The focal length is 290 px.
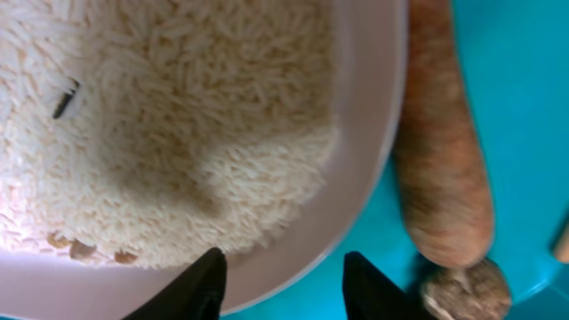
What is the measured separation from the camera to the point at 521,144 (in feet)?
0.309

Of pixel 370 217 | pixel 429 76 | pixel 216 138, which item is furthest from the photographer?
pixel 370 217

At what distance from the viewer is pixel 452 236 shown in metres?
0.089

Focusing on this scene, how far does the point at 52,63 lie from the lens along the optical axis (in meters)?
0.079

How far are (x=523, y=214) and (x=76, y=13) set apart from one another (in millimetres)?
161

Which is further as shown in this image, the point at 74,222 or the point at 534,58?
the point at 74,222

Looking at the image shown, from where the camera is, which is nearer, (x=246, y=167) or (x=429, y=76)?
(x=429, y=76)

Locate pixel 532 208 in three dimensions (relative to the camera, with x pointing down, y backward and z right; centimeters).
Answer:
(1.8, -10.8, 9.4)

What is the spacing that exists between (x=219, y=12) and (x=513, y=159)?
10.5 centimetres

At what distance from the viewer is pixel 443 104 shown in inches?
2.85

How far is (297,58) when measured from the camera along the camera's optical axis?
0.262 ft

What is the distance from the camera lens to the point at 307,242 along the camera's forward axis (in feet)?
0.329

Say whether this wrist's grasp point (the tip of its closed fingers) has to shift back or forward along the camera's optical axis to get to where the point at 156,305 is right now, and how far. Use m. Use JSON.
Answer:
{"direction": "back", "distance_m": 0.037}

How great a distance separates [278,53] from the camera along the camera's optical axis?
0.079 metres

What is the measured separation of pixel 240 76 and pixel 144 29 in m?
0.027

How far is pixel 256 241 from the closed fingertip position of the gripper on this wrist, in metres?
0.019

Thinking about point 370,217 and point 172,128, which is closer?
point 172,128

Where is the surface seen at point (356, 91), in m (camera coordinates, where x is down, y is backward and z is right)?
(-0.020, -0.081, 0.020)

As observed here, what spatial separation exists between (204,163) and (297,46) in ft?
0.155

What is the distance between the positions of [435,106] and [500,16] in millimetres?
30

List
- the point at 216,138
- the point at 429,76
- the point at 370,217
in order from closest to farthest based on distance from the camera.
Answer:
the point at 429,76 → the point at 216,138 → the point at 370,217

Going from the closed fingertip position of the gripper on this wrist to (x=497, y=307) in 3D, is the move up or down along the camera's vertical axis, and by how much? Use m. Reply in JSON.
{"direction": "down", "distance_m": 0.027}

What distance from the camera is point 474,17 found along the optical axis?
7.5 cm

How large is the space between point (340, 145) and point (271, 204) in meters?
0.033

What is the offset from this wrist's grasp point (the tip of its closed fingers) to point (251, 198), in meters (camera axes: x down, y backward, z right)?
(-0.020, -0.007, -0.011)

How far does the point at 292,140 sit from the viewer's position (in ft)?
0.302

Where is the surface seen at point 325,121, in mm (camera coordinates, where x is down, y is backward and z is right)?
(-12, -89, 12)
